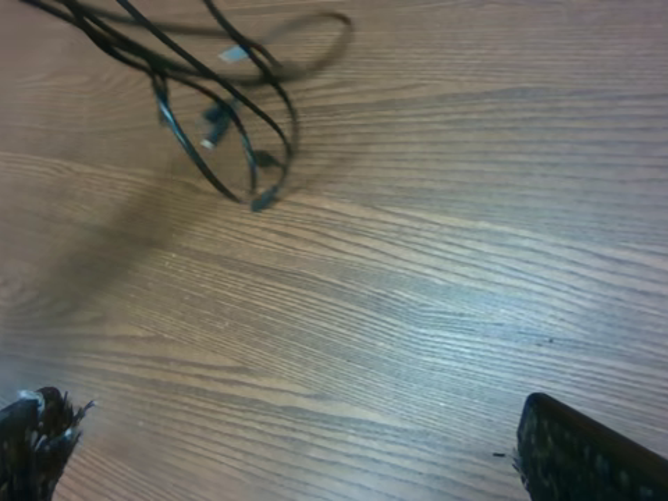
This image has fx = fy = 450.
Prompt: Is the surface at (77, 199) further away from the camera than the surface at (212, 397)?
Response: Yes.

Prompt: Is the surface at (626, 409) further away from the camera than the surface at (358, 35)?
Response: No.

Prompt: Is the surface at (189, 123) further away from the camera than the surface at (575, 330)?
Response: Yes.

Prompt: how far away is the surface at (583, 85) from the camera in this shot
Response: 36.2 cm.

